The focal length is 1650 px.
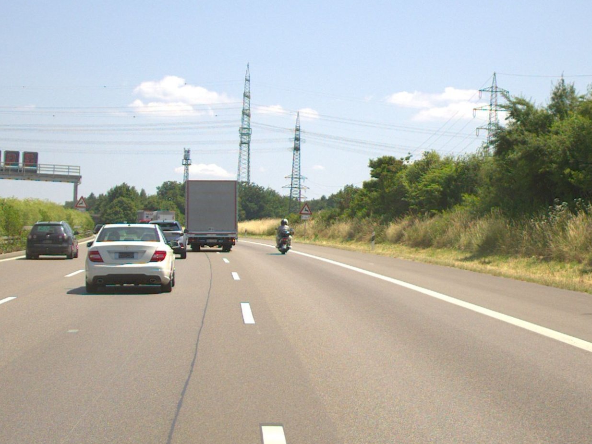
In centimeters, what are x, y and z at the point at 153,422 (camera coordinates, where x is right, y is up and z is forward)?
(-107, -149, 1230)

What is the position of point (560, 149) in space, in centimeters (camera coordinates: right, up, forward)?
(1020, 278, 6338)

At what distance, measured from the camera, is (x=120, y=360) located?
58.4 ft

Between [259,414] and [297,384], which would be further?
[297,384]

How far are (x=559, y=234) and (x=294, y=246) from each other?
19.3m

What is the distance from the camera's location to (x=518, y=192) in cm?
7789

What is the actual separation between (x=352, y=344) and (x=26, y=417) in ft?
26.3

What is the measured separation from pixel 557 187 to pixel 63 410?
58.5 meters

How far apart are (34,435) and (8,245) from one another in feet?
166

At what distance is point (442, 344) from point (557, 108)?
50016 mm

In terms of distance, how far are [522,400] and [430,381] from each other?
5.50ft

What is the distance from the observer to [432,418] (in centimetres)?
1271

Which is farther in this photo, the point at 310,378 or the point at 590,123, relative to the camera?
the point at 590,123

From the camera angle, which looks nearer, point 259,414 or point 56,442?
point 56,442

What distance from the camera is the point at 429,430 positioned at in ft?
39.6

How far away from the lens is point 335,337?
21.4 metres

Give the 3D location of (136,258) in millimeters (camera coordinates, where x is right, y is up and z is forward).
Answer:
(-3091, -701, 31896)

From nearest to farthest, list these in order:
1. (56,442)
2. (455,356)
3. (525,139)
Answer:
(56,442), (455,356), (525,139)

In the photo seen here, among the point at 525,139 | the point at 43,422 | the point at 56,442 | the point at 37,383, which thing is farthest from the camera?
the point at 525,139

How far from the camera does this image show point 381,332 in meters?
22.5

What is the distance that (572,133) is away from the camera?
2607 inches

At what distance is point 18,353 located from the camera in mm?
18530

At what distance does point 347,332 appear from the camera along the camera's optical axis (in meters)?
22.5
